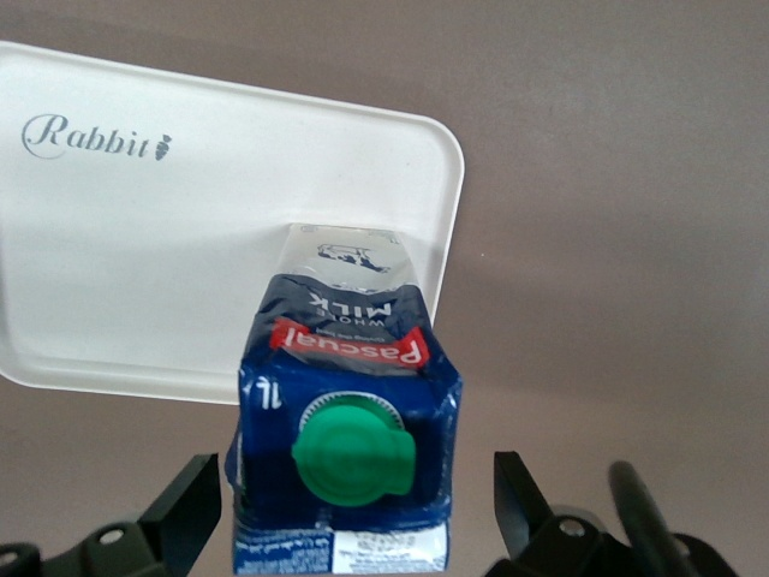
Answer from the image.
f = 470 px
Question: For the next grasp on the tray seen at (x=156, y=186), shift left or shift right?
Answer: Left, I think.

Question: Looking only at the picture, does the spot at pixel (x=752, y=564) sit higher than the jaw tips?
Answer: No.

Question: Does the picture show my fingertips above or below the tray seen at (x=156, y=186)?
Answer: In the picture, the fingertips are below the tray seen at (x=156, y=186).

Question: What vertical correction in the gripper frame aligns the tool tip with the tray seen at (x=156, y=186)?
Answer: Go 11.0 centimetres up.

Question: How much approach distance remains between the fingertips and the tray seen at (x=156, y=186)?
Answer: 14.8 centimetres along the approach axis.

